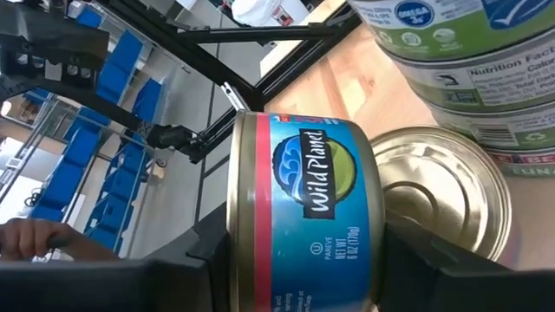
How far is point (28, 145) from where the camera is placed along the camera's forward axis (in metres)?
3.07

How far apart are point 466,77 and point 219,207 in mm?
87

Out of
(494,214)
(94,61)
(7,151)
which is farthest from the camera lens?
(7,151)

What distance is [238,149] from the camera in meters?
0.08

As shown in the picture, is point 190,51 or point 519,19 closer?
point 519,19

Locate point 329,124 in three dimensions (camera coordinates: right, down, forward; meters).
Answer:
(0.017, -0.011, 0.094)

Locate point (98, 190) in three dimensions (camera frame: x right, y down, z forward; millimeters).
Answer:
(-2244, 409, 3454)

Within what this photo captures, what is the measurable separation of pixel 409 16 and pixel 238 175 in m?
0.06

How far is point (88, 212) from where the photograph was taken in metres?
3.32

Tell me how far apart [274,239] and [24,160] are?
13.306 feet

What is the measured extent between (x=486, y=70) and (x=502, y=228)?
5.8cm

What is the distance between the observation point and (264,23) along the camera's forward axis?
2.18m

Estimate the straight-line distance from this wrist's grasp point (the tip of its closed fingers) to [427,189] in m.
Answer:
0.05

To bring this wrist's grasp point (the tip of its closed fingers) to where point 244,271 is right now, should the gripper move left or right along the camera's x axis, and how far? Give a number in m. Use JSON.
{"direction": "left", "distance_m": 0.019}

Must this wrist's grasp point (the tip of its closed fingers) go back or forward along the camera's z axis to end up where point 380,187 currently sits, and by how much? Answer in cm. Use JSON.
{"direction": "back", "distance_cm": 2.7}

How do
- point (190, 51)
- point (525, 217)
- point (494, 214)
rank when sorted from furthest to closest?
point (190, 51), point (525, 217), point (494, 214)

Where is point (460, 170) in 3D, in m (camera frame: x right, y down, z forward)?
(0.073, 0.005, 0.111)

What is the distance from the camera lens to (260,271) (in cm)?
7.3

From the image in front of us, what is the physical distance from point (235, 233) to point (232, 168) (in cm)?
1.7

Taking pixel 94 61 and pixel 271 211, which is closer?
pixel 271 211

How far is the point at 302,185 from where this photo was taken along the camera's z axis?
0.08 m

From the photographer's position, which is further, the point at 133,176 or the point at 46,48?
the point at 133,176

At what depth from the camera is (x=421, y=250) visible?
6.6 cm

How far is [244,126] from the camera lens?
88 mm

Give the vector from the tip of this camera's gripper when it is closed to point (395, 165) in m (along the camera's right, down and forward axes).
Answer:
(0.043, -0.015, 0.021)

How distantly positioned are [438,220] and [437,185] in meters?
0.01

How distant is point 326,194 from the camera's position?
77mm
